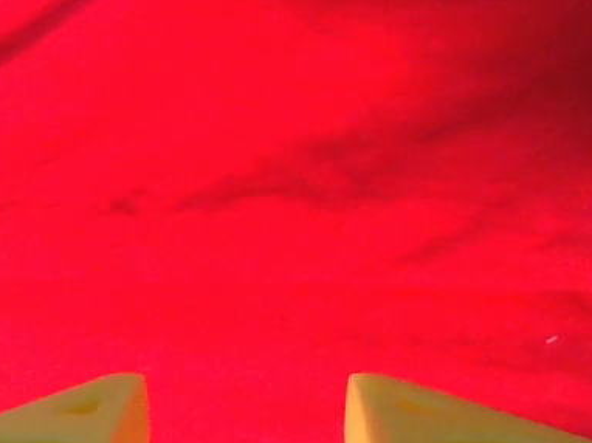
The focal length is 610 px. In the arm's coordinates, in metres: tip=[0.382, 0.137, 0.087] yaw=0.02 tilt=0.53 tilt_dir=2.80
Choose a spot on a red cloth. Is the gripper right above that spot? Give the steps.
Red cloth: pixel (366, 98)
Where the gripper would land: (378, 245)
Gap right in the picture ~ -0.004 m
Gap up in the picture ~ 0.037 m
Picture right, in the arm's axes = (cos(yaw), sin(yaw)) = (cos(0.02), sin(0.02)) = (1.000, 0.020)
Picture up, in the arm's axes = (-sin(yaw), cos(yaw)) = (-0.020, 1.000)
Move = gap right * picture right + gap up * picture up = -0.004 * (1.000, 0.020) + 0.037 * (-0.020, 1.000) = (-0.005, 0.037) m
New position = tip + move = (0.382, 0.137) + (-0.005, 0.037) = (0.377, 0.174) m
Length of the move = sqrt((-0.005)**2 + 0.037**2) = 0.037 m
Lined up (within 0.02 m)? 0.037 >= 0.02, so no
